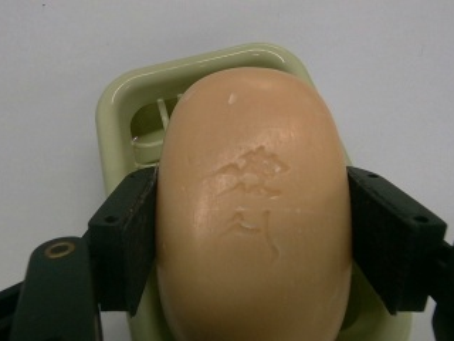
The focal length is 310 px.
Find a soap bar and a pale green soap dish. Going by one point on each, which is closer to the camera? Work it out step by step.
Soap bar: at (253, 203), depth ≈ 7.3 cm
Pale green soap dish: at (138, 100), depth ≈ 12.4 cm
Comparison: 7.3 < 12.4
Closer: soap bar
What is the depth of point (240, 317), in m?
0.071
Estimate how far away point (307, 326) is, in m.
0.073
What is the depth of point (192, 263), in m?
0.073
